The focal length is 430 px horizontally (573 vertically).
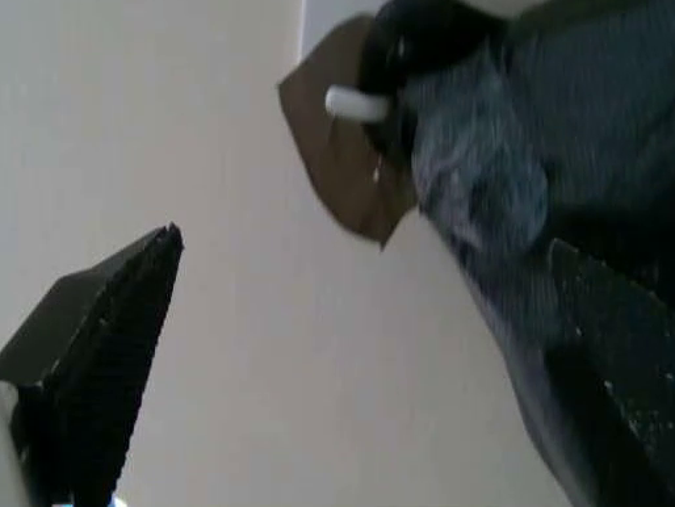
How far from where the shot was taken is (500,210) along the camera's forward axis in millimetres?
133

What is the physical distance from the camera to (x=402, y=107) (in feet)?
0.480

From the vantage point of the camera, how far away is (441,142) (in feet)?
0.458

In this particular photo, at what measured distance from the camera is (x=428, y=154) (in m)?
0.141

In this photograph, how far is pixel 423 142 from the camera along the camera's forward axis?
142 millimetres
